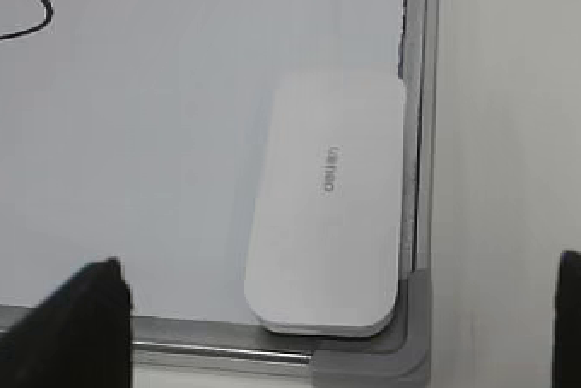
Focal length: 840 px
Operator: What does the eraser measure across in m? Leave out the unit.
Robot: 0.06
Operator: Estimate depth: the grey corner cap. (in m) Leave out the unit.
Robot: 0.32
